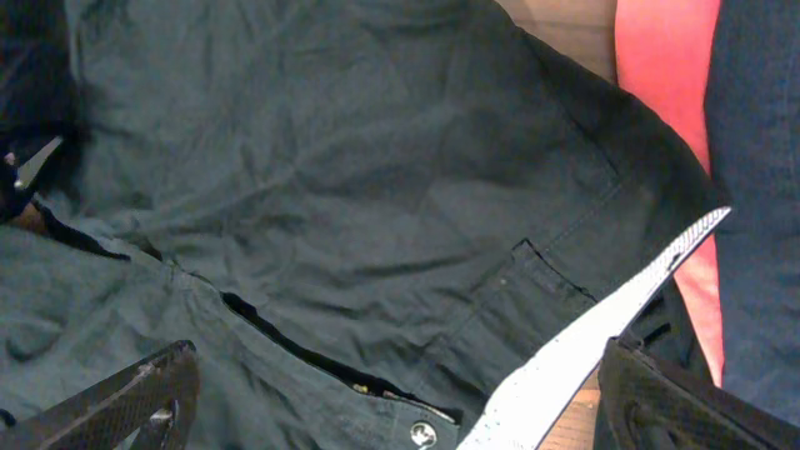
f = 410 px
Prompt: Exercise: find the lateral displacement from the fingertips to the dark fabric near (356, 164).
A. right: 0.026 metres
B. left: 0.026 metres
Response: B

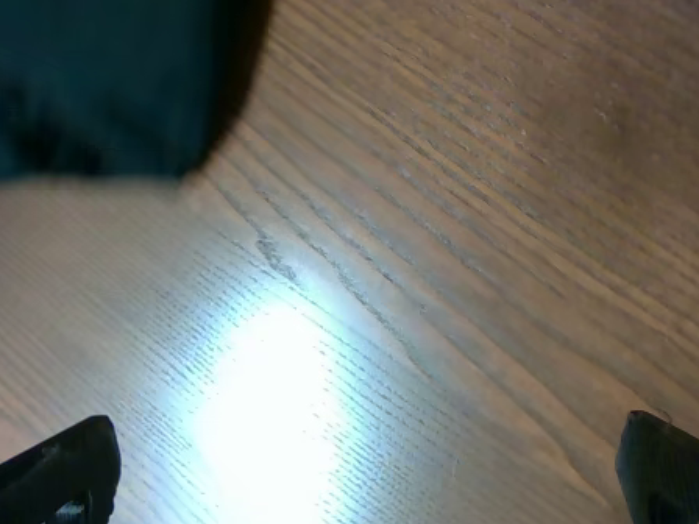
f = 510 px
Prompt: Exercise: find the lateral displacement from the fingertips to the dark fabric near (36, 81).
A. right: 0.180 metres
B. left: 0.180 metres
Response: B

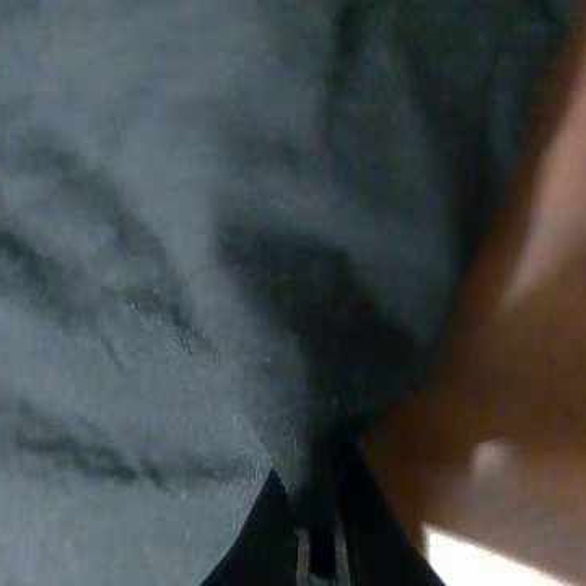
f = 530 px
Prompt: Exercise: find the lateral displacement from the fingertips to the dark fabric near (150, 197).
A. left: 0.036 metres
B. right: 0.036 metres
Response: A

